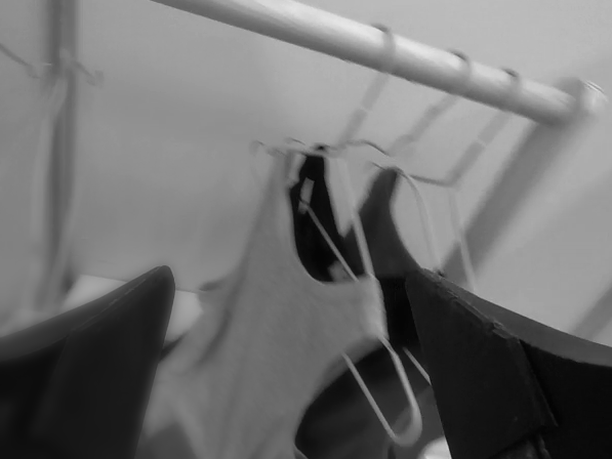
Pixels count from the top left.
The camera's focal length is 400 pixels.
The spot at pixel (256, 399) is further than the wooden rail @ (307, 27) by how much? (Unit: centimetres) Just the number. 13.7
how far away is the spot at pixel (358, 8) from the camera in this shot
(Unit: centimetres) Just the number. 57.3
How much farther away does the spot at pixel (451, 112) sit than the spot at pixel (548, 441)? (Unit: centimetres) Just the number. 60.3
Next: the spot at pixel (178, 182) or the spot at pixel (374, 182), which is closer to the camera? spot at pixel (374, 182)
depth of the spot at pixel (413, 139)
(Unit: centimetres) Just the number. 69.4
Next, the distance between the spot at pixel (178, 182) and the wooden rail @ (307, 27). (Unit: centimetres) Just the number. 46.5
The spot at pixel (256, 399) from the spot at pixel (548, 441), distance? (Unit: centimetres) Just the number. 39.4
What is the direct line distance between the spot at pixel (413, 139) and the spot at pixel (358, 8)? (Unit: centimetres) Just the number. 23.2
